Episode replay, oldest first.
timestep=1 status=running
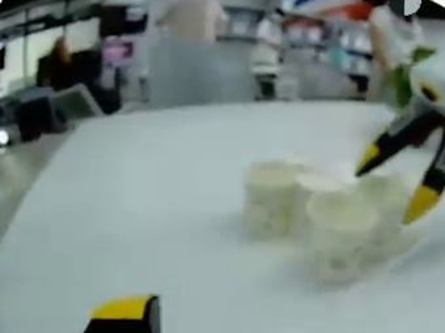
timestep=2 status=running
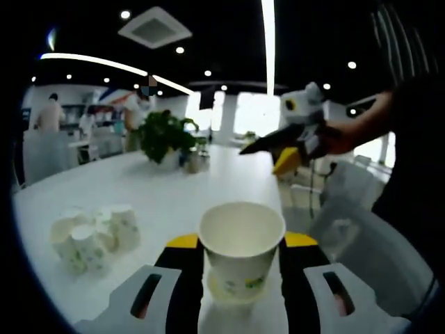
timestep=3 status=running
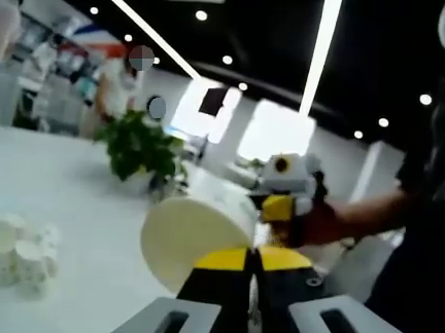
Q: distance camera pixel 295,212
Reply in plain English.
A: Relative to the camera, pixel 295,212 sits at a depth of 25.3 centimeters.
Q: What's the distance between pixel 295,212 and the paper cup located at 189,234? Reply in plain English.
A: The 3D distance between pixel 295,212 and the paper cup located at 189,234 comes to 17.6 centimeters.
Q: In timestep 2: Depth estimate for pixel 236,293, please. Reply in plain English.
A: Along the camera's viewing axis, pixel 236,293 is 10.3 centimeters out.
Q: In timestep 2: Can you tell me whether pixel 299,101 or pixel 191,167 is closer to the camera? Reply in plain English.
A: Looking at pixel 299,101 and pixel 191,167, what sits nearer the lens is pixel 299,101.
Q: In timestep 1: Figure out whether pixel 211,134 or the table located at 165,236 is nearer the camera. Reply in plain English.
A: The table located at 165,236 and pixel 211,134 differ in depth, and the closer of them is the table located at 165,236.
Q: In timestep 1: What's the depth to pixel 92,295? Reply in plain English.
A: The distance between the lens and pixel 92,295 is 26.9 centimeters.
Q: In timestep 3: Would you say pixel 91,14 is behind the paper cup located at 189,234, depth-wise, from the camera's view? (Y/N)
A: Y.
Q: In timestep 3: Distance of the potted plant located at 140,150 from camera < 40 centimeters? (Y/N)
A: N.
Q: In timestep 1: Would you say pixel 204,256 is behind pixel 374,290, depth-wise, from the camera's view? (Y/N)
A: Y.
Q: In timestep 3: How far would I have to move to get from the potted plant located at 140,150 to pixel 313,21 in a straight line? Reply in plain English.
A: The real-world distance between the potted plant located at 140,150 and pixel 313,21 is approximately 253.3 centimeters.
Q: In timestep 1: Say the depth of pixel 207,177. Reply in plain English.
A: Pixel 207,177 has a depth from the camera of 52.3 centimeters.
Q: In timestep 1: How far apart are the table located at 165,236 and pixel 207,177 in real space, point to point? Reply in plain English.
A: Taking depth into account, the table located at 165,236 and pixel 207,177 are 18.2 centimeters apart.
